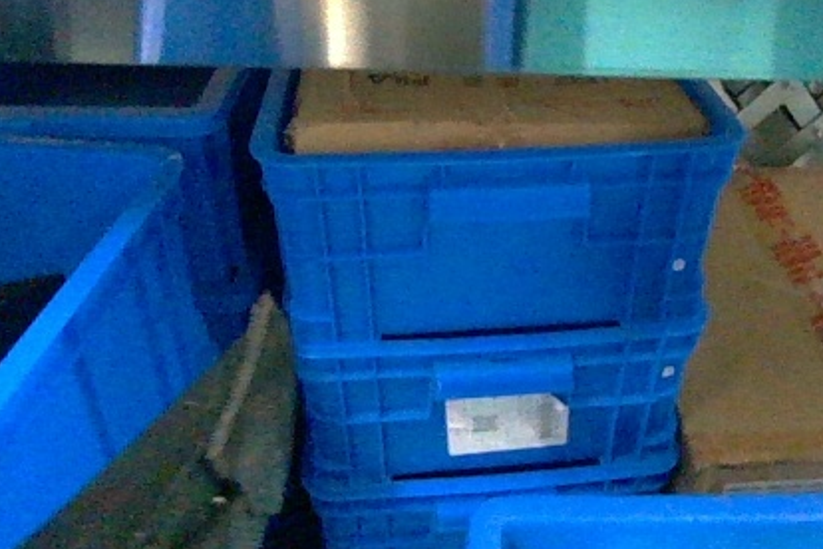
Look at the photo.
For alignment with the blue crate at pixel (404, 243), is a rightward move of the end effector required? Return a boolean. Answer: False
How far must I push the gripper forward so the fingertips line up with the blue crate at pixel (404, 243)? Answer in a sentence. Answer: Looking down the gripper's axis, the fingertips are behind the blue crate at pixel (404, 243) by 36.1 centimeters.
